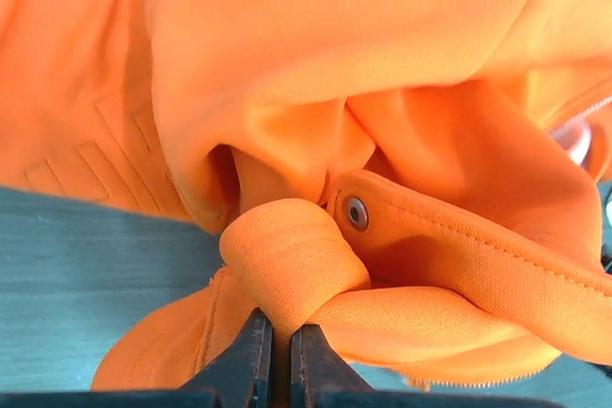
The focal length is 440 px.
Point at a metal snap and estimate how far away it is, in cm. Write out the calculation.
Position in the image: (357, 212)
Endpoints: (352, 198), (362, 229)
Span in the image = √((362 − 352)² + (229 − 198)²) = 33 px
True span ≈ 1.2 cm
Distance from the camera = focal length × true span ÷ span in the image = 440 × 1.2 ÷ 33 = 16.0 cm
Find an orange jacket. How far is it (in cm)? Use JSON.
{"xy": [253, 99], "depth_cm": 15.8}
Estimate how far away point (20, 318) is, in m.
0.272
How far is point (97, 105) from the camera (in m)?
0.265
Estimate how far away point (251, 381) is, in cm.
8.4
